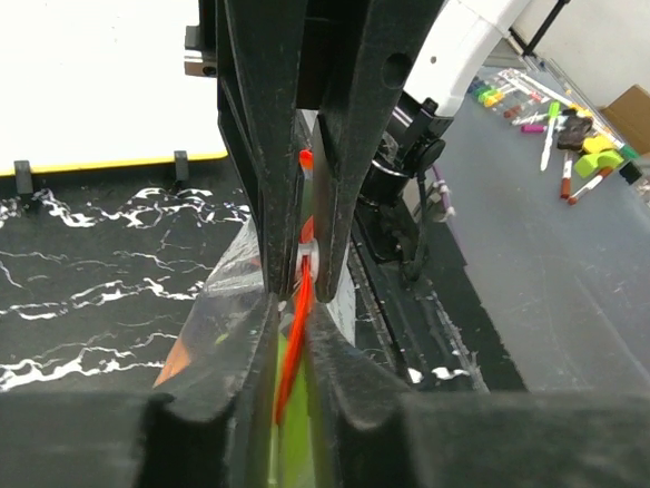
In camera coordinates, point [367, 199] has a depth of 55.3cm.
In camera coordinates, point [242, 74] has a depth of 12.7cm.
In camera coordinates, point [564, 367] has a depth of 51.4cm.
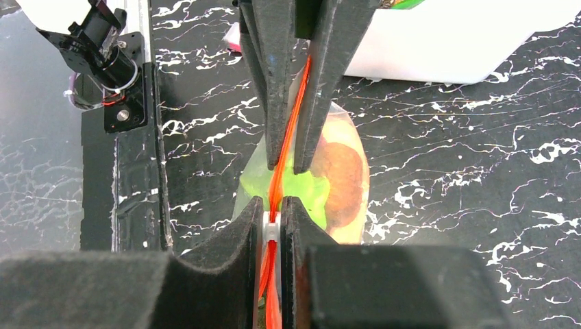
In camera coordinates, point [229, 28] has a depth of 52.4cm.
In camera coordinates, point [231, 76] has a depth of 48.9cm.
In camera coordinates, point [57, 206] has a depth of 44.1cm.
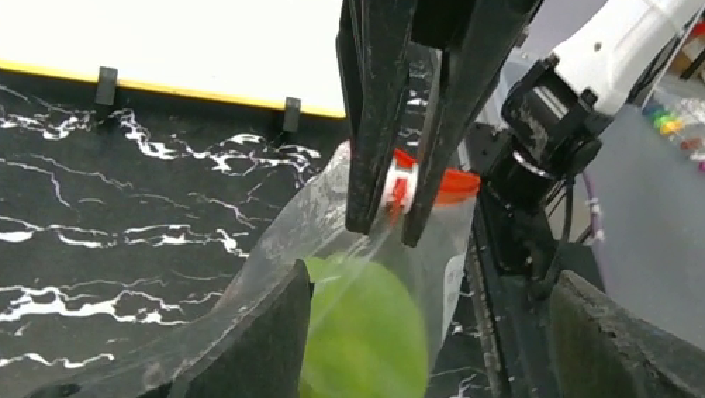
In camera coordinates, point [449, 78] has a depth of 17.1cm.
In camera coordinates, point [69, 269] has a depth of 42.7cm.
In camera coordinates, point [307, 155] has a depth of 56.0cm.
